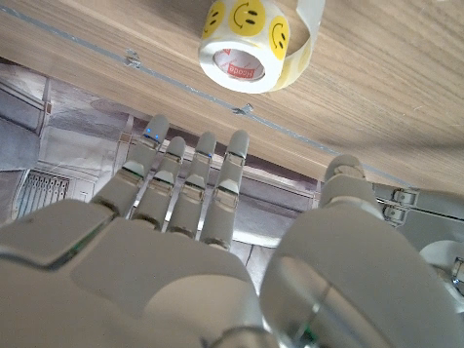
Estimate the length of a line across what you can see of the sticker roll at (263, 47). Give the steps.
True span ≈ 8.6 cm
Edge pixels: (200, 47), (314, 47)
Span in the image = 314 - 200 = 114 px
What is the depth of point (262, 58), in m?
0.150
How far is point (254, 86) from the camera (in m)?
0.190
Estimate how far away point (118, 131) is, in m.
0.551
